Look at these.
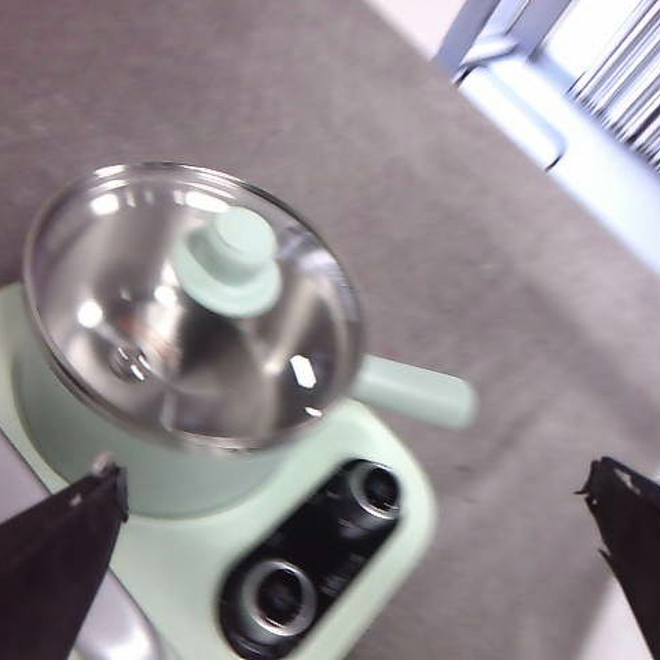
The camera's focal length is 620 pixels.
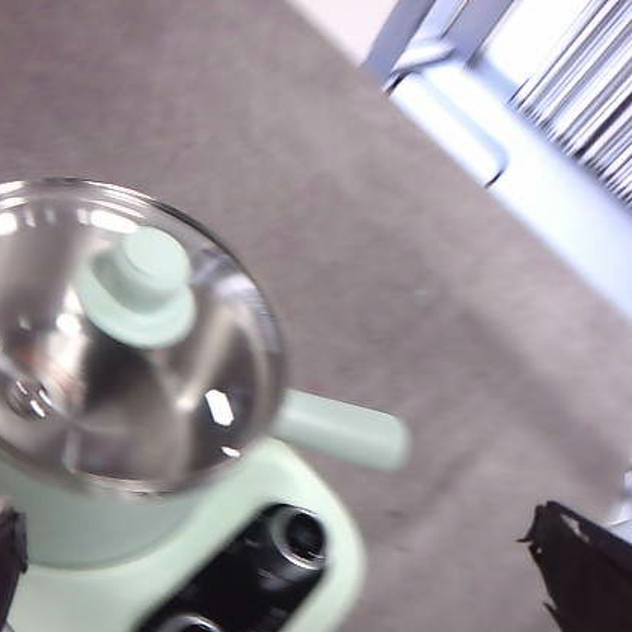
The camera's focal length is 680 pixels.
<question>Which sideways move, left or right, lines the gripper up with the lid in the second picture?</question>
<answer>Left.</answer>
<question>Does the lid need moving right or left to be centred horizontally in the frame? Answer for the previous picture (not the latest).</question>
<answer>Right.</answer>
